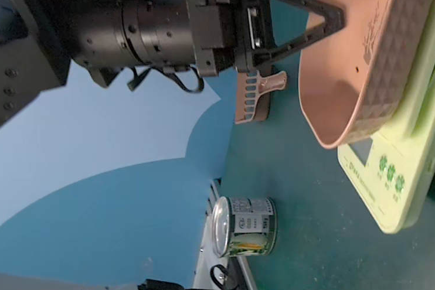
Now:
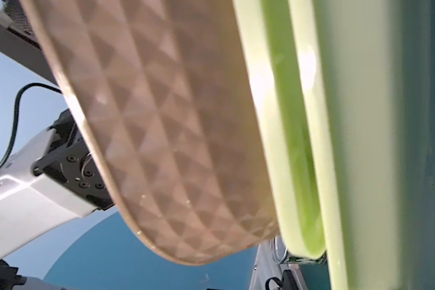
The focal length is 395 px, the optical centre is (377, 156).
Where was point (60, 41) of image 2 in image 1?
moved
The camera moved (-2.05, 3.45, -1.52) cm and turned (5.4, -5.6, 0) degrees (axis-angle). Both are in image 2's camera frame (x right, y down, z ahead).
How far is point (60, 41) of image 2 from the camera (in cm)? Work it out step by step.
Same point in image 1: it moved, so can't triangulate
Estimated depth ≈ 7.8 cm
